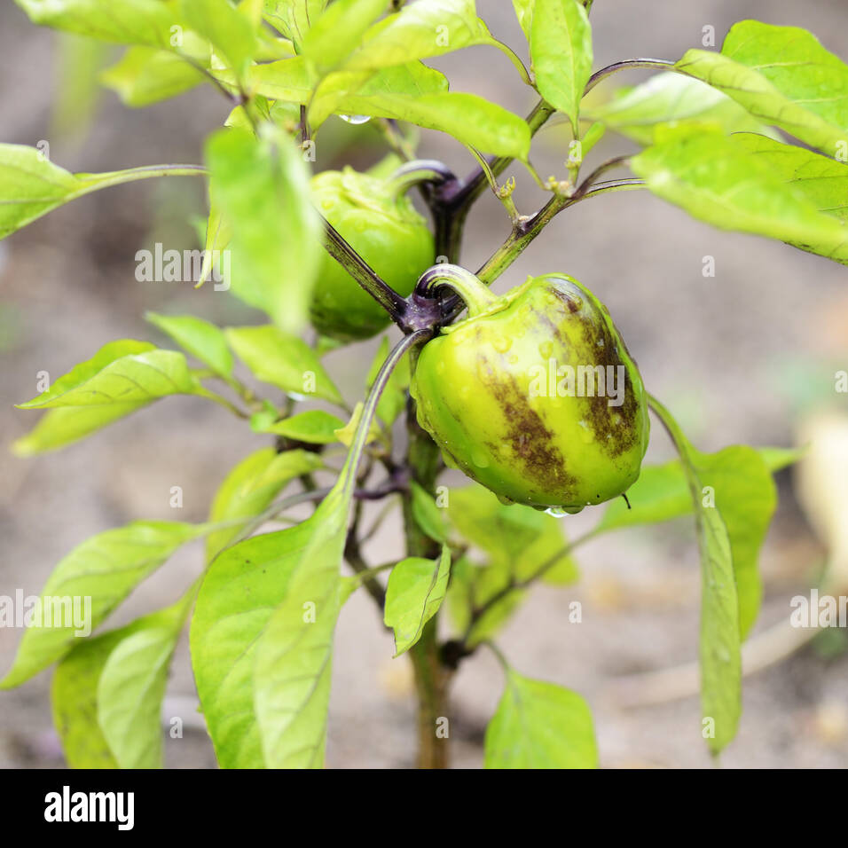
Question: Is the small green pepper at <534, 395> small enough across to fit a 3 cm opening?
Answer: no

